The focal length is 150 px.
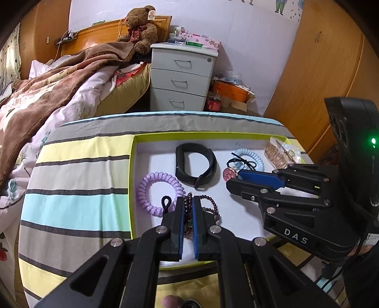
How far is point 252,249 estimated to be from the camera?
62 millimetres

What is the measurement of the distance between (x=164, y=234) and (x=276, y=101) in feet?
4.496

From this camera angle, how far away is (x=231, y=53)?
94.9 cm

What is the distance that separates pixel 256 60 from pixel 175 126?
1250 mm

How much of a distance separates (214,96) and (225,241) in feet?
3.519

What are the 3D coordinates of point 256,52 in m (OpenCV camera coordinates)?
(0.594, -0.952, 0.885)

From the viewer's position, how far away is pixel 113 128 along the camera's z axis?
0.727ft

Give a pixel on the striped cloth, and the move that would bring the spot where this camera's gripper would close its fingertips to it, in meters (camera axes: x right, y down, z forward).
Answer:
[78,180], offset (-0.143, -0.012, 0.021)

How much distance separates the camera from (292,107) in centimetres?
77.7

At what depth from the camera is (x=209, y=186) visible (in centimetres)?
17.9

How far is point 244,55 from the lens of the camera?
0.933 meters

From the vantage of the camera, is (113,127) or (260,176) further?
(113,127)

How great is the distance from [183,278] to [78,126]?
0.291 m

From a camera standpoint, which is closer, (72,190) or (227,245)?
(227,245)

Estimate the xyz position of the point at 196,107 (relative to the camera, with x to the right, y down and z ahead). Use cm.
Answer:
(6.2, -37.8, 94.8)

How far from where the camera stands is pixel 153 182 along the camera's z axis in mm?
169

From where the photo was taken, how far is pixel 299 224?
7.2 centimetres

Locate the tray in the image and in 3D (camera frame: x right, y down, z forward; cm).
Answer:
(132, 170), at (-5.8, 0.8, 14.8)

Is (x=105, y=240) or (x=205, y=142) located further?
(x=205, y=142)
